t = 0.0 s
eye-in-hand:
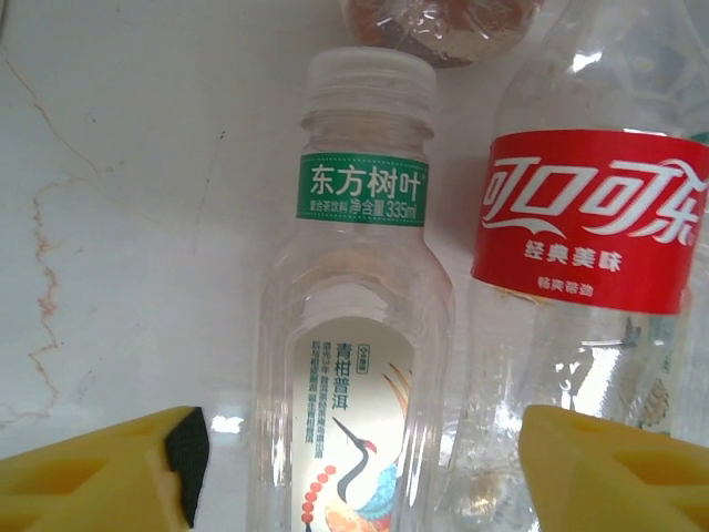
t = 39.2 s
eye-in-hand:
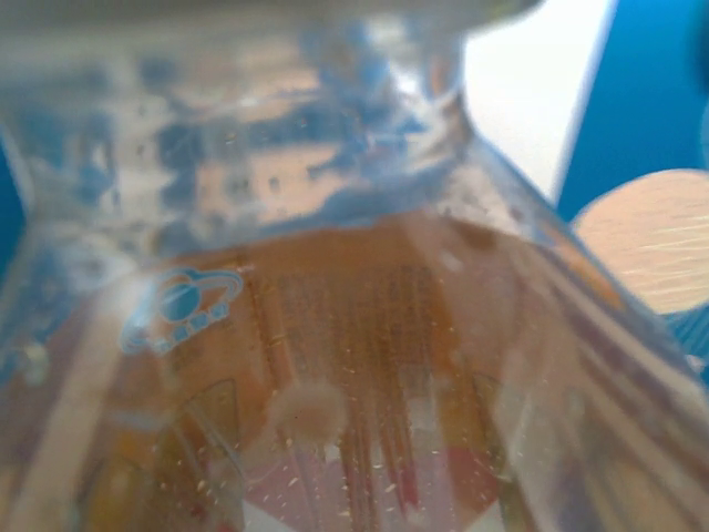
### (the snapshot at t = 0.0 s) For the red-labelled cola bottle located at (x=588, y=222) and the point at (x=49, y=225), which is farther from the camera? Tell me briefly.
My answer is the point at (x=49, y=225).

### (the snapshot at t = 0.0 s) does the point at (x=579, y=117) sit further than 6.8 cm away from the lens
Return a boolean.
true

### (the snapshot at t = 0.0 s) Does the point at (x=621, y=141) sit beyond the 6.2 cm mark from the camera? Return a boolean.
true

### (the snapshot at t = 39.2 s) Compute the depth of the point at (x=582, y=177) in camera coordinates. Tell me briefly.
Somewhere near 44.5 cm.

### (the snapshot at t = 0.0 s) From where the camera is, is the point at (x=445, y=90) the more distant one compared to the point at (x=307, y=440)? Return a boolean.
true

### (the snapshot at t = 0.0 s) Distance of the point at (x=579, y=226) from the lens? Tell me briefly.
I'd say 11.5 cm.

